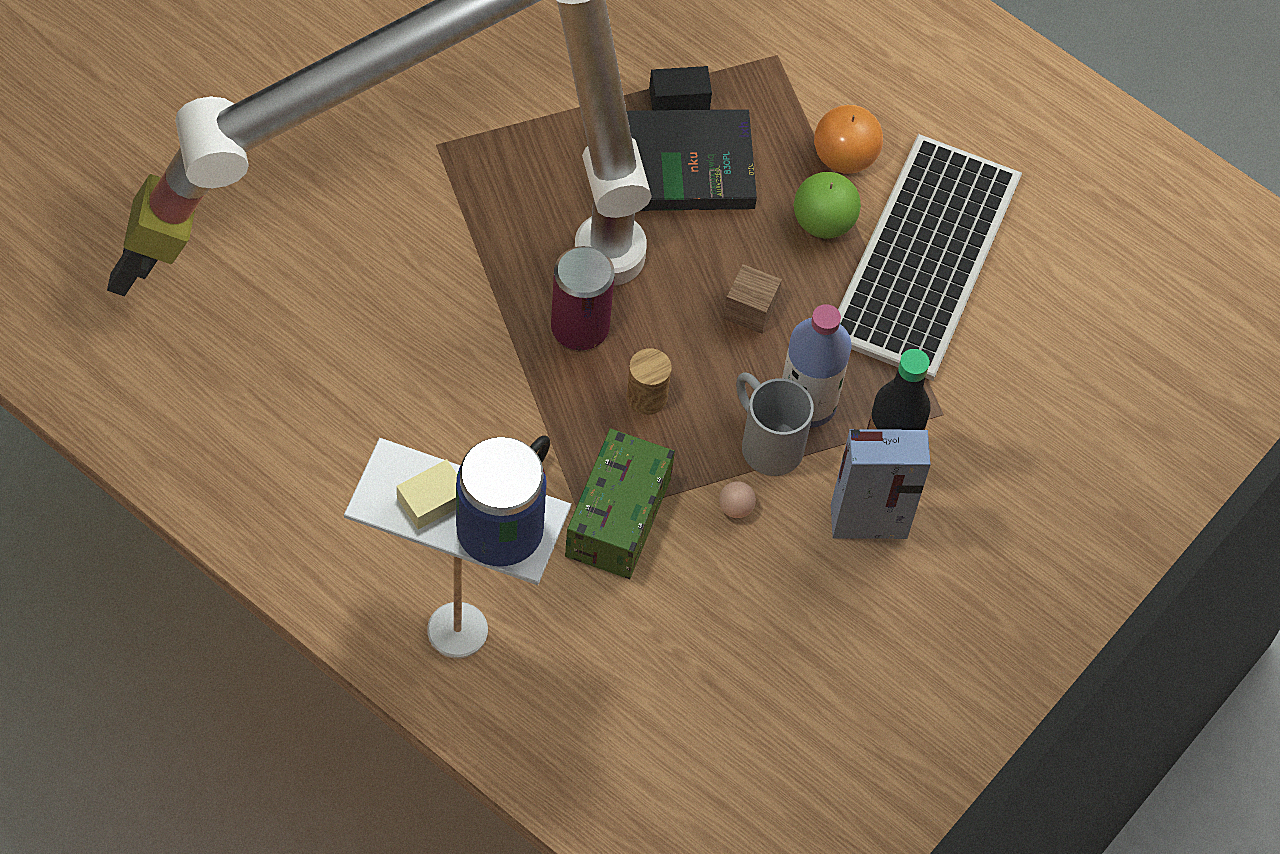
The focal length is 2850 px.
| the block located at <429, 494> width, estimated | 0.06 m |
| width of the can located at <582, 298> in scene | 0.06 m |
| camera range to the can located at <582, 298> | 3.08 m |
